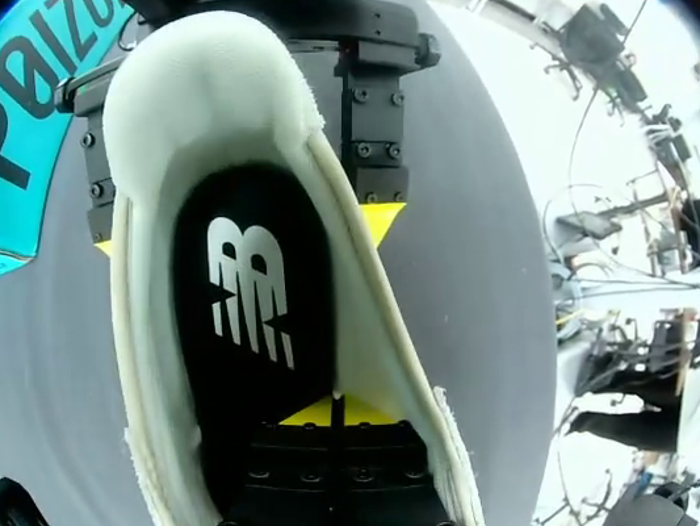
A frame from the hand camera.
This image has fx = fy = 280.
Using depth, how far is the point at (359, 134) from the insole located at (254, 309)? -> 79 mm
How far would I have to move to get from the point at (166, 196) to the point at (532, 250) in a straight line? -> 223 mm
So how far away from us is the insole located at (254, 309) in this picture? -> 107 mm
Am I right that the point at (311, 183) is closer to the camera than the point at (532, 250), or not? -> Yes
For this image, determine the depth of the point at (457, 236). -> 164 mm
camera to the point at (166, 196) distance pls -> 77 mm
